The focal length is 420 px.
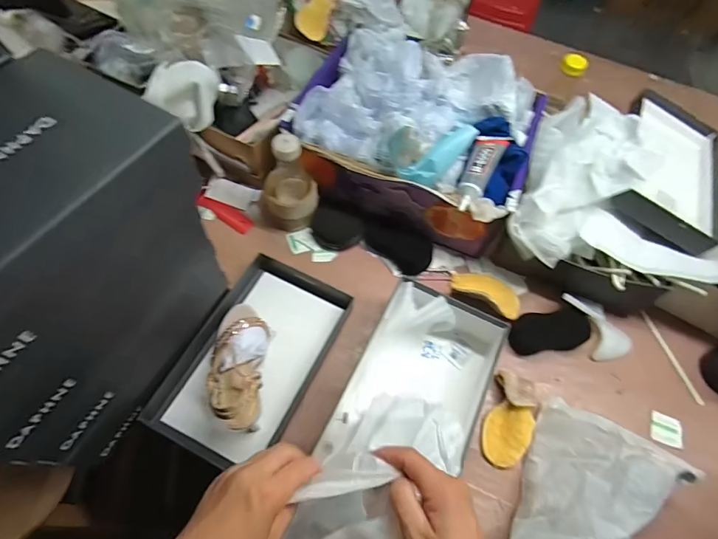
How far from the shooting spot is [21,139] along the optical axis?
1.169ft

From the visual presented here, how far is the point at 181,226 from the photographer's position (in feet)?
1.535

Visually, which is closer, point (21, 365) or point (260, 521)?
point (260, 521)

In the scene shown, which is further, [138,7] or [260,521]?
[138,7]

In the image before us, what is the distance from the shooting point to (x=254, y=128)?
2.498 ft

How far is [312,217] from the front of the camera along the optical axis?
0.766 meters

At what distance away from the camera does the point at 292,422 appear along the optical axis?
0.609 m

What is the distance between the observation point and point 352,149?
681 mm

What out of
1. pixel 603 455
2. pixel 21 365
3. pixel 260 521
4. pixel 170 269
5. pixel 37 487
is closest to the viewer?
pixel 260 521

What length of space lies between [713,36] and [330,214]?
2.476 m

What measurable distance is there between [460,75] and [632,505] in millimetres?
724

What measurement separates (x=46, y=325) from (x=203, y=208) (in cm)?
44.5

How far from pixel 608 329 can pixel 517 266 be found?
17.3 centimetres

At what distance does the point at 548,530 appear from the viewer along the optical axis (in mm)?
506

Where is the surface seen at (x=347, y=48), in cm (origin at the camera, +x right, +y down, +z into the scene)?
(-2.2, -40.6, 76.7)

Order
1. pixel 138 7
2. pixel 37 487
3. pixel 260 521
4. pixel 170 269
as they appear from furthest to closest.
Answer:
pixel 138 7 > pixel 37 487 > pixel 170 269 > pixel 260 521

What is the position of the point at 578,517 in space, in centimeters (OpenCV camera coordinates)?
(26.2, 29.7, 49.9)

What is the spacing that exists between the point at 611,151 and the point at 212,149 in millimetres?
645

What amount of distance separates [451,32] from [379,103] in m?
0.307

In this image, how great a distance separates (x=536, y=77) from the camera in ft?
3.623

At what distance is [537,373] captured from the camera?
67.3cm

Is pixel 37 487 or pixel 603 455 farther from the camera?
pixel 37 487

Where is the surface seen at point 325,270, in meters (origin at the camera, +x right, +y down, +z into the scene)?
(-0.058, 0.002, 0.730)
